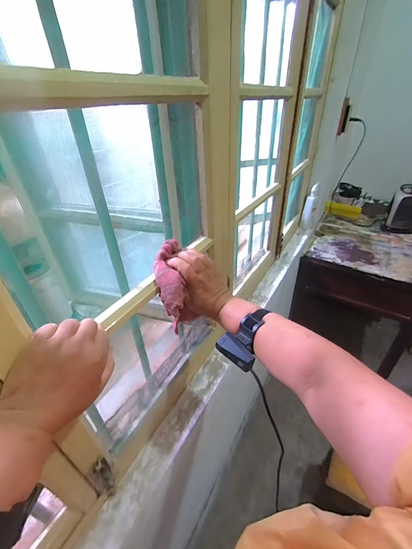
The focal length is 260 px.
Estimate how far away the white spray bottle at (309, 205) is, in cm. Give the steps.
Edges: (317, 182), (303, 228)
Actual size ≈ 27.4 cm
Size in pixels = √((317 - 303)² + (228 - 182)²) = 48 px
Depth = focal length × actual size / size in pixels = 260 × 27.4 / 48 = 148.4 cm
